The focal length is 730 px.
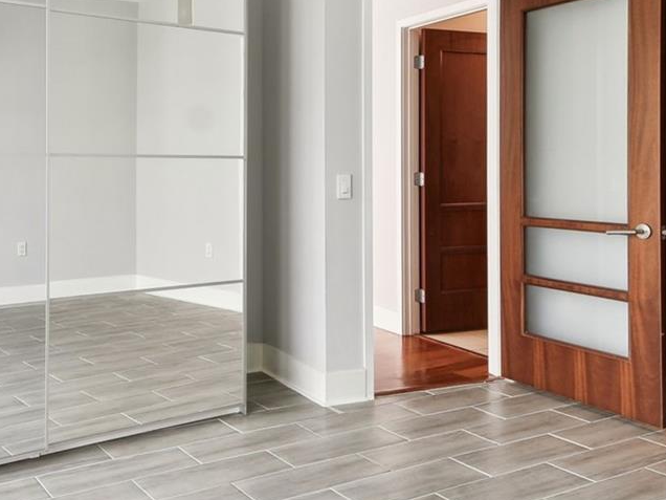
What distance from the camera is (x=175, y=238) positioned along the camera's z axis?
11.6ft

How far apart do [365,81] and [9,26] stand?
1.96 meters

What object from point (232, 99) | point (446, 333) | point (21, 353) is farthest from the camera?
point (446, 333)

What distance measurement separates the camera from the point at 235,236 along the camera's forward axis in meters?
3.86

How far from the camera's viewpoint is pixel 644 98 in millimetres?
3841

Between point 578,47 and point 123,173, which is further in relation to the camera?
point 578,47

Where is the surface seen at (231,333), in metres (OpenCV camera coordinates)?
(-0.55, 0.43, 3.85)

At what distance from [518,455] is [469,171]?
2.77 meters

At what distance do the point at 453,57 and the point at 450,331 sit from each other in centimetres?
208

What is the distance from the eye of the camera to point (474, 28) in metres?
5.90

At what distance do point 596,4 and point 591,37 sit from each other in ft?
0.56

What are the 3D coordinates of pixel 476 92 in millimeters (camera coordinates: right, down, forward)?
(1061, -1234, 5827)

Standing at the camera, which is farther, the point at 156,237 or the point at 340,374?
the point at 340,374

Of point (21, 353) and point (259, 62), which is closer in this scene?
point (21, 353)

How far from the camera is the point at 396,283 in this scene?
19.2ft

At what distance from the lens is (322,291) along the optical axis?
158 inches

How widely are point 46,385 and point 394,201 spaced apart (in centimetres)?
332

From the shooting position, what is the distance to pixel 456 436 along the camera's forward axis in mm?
3712

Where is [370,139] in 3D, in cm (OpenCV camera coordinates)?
(18, -61, 406)

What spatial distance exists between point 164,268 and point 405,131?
2691mm

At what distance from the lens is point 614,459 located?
354cm

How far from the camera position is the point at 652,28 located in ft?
12.4

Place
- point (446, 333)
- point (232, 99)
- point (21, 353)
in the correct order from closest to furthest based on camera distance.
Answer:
point (21, 353)
point (232, 99)
point (446, 333)
